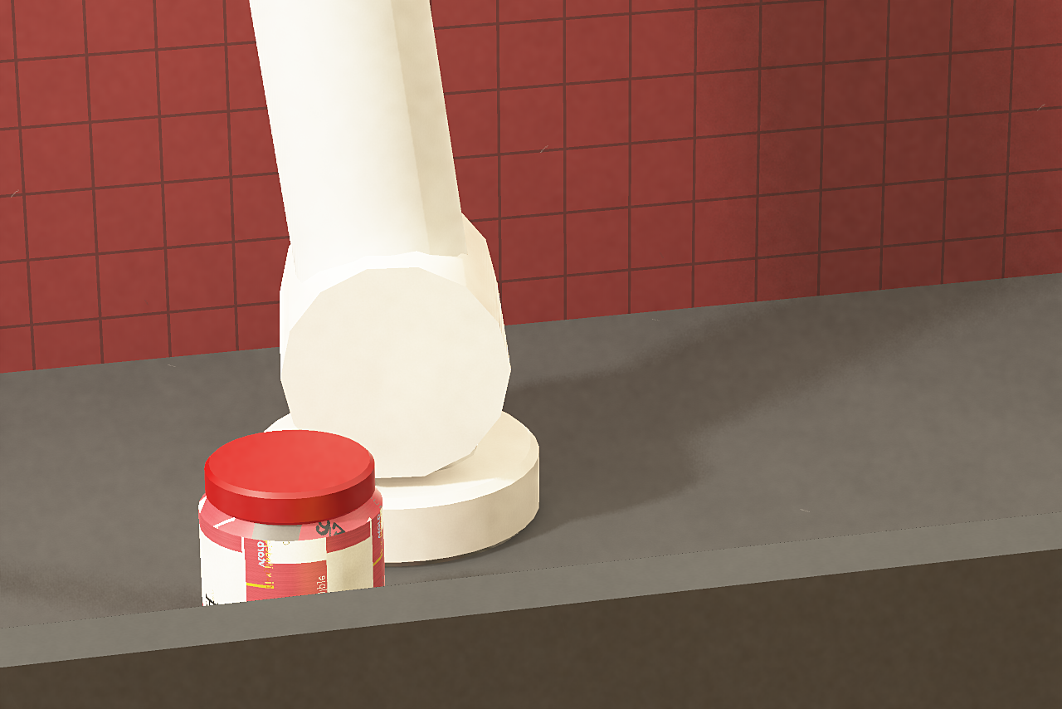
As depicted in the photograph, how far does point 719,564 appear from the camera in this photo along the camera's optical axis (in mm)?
867

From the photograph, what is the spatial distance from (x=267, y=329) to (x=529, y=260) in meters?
0.15

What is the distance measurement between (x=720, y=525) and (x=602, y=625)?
933 millimetres

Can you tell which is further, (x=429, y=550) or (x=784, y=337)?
(x=784, y=337)

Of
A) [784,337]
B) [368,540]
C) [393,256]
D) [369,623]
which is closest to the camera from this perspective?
[369,623]

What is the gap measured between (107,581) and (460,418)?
18.1 cm

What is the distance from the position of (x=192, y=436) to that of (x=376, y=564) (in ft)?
1.02

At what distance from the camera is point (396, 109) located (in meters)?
1.69

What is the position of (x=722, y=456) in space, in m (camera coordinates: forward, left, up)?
(1.861, -0.096, -0.051)

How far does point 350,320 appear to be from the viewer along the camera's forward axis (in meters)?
1.70

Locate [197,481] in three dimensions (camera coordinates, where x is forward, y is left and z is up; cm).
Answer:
(183.6, 16.5, -6.3)

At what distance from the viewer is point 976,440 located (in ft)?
6.16

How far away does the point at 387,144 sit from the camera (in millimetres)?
1693

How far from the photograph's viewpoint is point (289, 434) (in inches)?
63.99

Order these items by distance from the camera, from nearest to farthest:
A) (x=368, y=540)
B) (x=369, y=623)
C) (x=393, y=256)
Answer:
(x=369, y=623) → (x=368, y=540) → (x=393, y=256)

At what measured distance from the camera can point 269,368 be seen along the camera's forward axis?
6.483 feet

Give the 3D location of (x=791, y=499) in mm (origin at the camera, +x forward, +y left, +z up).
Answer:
(1810, -127, -71)

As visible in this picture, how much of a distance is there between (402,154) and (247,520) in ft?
0.70

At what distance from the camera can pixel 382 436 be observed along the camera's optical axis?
67.90 inches

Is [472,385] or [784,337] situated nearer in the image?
[472,385]

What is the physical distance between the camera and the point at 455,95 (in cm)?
197.8

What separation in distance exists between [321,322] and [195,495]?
0.16 metres
